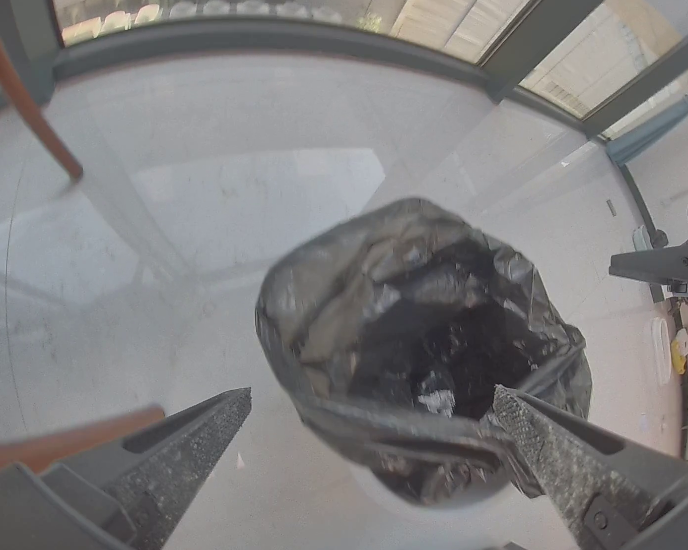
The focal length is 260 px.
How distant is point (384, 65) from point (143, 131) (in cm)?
72.7

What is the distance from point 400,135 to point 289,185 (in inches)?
13.59

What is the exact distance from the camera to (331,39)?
56.9cm

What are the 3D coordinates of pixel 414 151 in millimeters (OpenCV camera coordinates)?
(174, -311, 595)

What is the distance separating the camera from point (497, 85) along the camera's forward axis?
0.795 meters

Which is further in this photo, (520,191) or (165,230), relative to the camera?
(520,191)

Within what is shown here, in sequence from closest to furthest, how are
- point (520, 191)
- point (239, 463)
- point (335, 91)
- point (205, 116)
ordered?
point (239, 463) < point (205, 116) < point (335, 91) < point (520, 191)

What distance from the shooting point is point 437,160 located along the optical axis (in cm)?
61.2

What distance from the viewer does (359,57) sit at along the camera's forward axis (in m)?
0.642

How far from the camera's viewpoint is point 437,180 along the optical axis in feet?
1.931

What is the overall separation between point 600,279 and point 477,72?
97.6cm

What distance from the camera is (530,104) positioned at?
1.012 metres

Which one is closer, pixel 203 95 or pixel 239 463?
pixel 239 463

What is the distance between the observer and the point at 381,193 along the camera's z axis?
0.512 meters

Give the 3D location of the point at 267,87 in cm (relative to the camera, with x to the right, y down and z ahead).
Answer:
(-18.1, -43.0, 50.5)

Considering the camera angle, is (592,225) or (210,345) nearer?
(210,345)

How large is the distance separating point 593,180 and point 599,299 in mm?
1008

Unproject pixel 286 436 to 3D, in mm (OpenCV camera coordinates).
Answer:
(-83, 225, 326)

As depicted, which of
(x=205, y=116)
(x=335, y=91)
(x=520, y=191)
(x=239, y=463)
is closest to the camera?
(x=239, y=463)

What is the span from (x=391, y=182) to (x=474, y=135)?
459mm

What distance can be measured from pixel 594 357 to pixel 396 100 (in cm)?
100.1

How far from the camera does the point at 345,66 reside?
62.2cm

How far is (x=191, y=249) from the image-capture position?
14.06 inches
